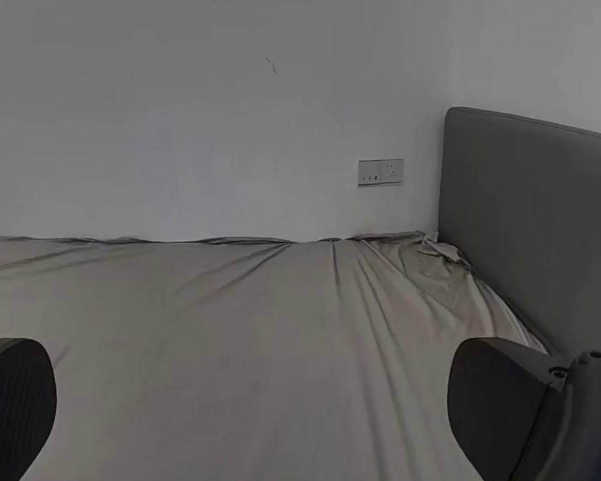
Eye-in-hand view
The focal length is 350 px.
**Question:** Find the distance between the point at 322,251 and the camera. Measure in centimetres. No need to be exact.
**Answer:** Roughly 127 centimetres

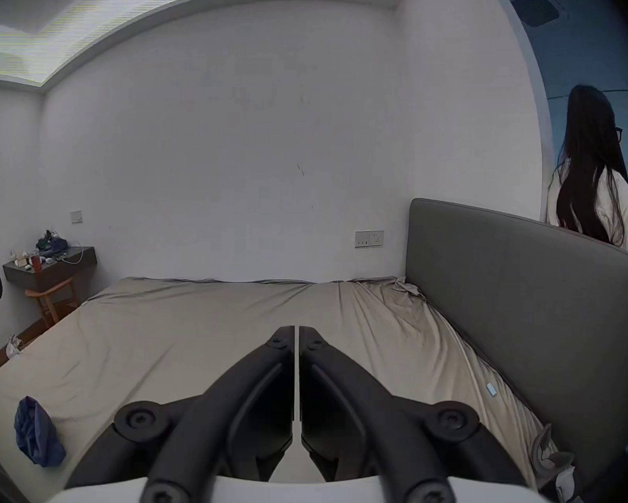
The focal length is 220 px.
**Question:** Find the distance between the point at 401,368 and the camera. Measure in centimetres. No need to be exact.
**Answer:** Roughly 65 centimetres

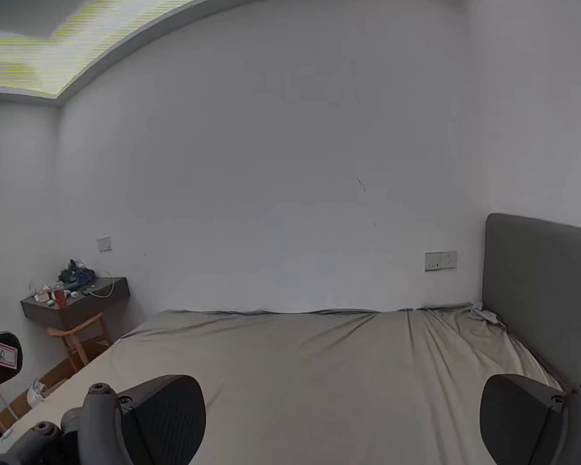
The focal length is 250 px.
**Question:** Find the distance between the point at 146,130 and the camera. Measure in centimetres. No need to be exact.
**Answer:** Roughly 139 centimetres

